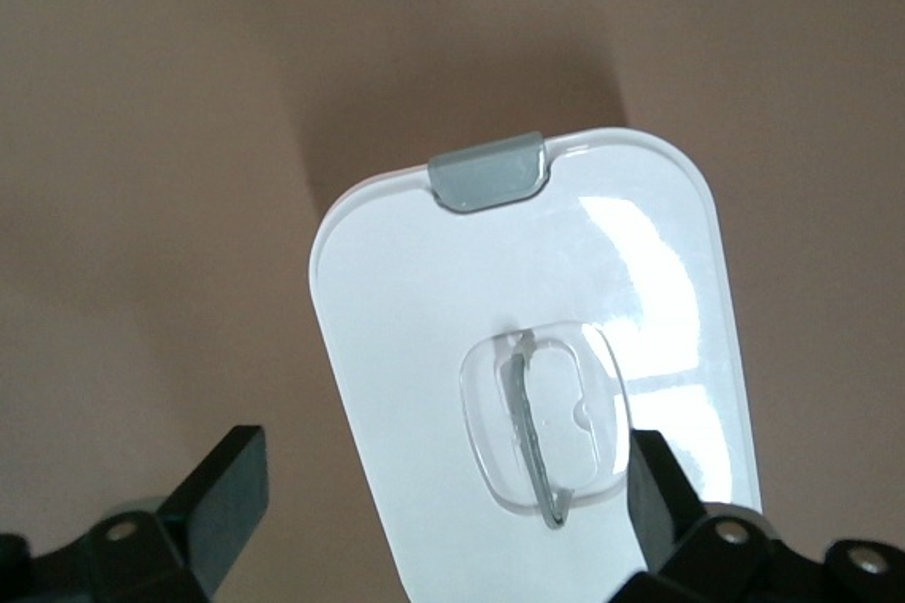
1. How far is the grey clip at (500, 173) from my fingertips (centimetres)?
About 19.4 cm
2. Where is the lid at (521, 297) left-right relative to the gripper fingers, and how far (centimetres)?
3.0 cm to the right
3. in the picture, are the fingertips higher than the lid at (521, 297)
No
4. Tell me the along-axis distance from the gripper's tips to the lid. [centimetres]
About 19.1 cm
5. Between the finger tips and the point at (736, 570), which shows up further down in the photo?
The point at (736, 570)
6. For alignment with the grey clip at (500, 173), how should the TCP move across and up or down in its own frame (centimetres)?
1.8 cm to the right, 7.7 cm up
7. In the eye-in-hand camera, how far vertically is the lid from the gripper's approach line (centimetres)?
0.6 cm up
